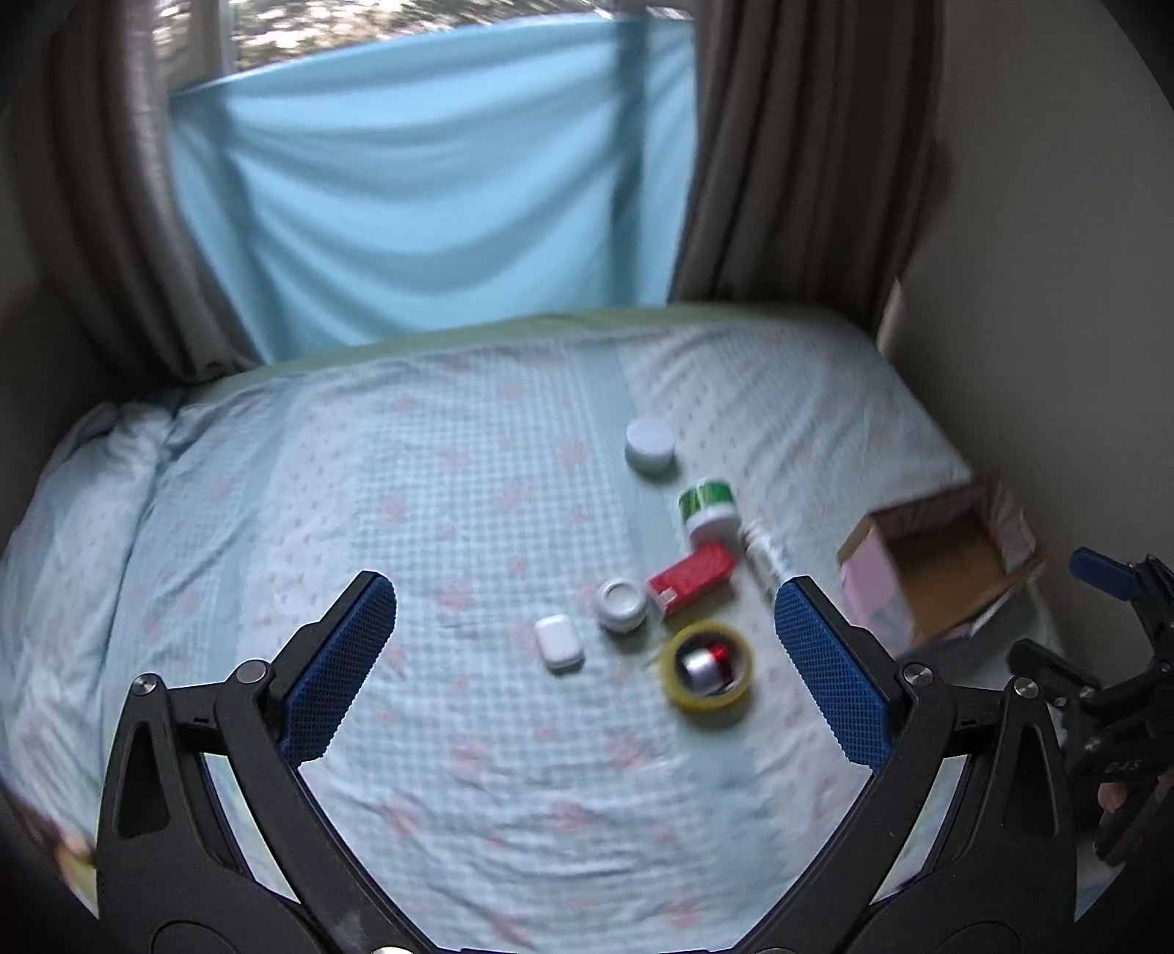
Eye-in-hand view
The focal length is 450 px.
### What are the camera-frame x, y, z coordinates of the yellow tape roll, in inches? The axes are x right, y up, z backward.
(4.7, -8.8, -15.8)

